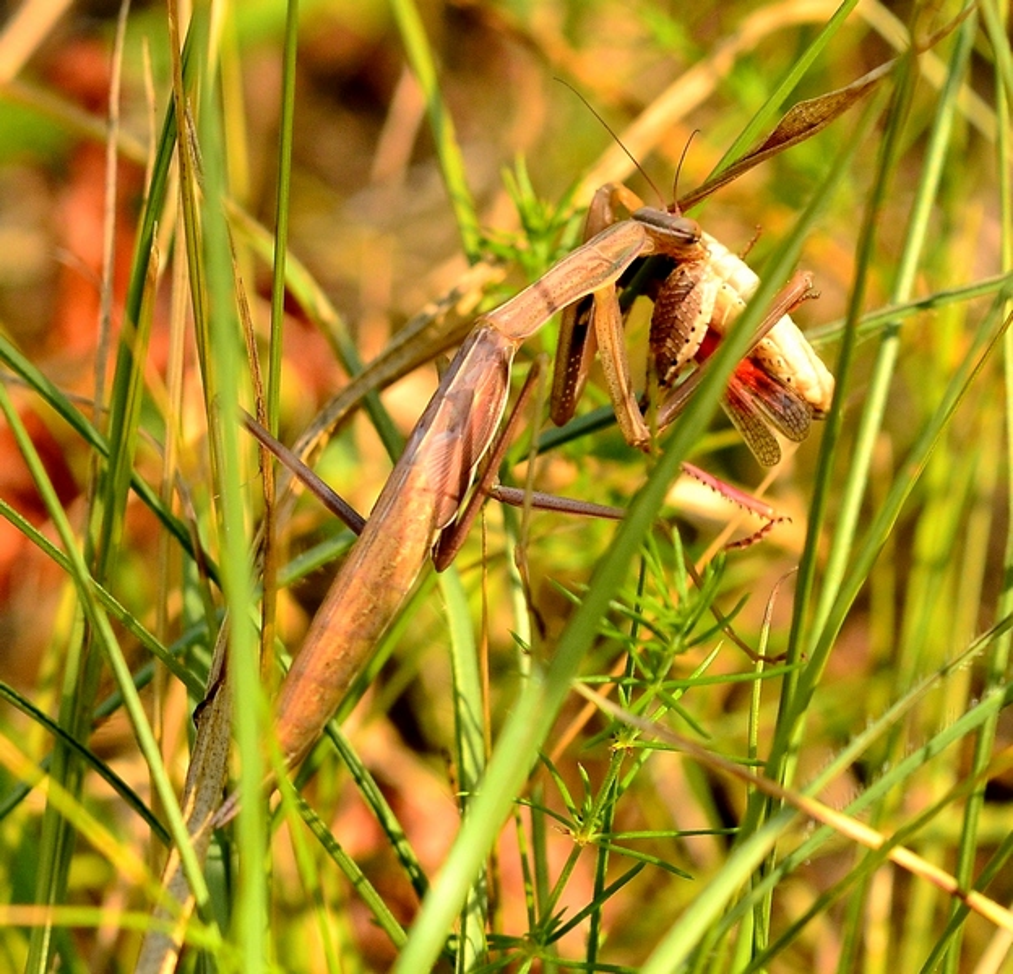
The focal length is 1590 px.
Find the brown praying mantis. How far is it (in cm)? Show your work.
Pixel: (482, 411)
Edges: (219, 815), (736, 260)
Apparent size = √((736 − 219)² + (815 − 260)²) = 758 px
Actual size ≈ 7.1 cm
Distance from the camera = focal length × actual size ÷ apparent size = 1590 × 7.1 ÷ 758 = 14.9 cm
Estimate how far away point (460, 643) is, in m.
0.150
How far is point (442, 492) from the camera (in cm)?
14.7
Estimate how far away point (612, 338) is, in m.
0.154
